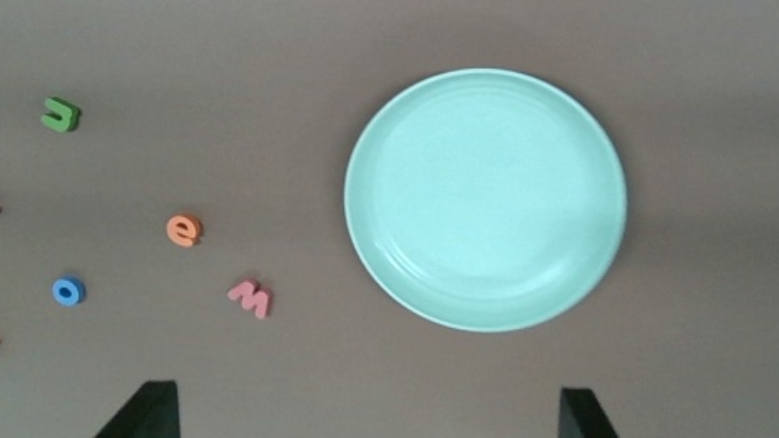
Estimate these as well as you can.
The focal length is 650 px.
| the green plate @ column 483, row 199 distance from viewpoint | 0.481 m. |
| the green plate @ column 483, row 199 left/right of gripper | Right. |
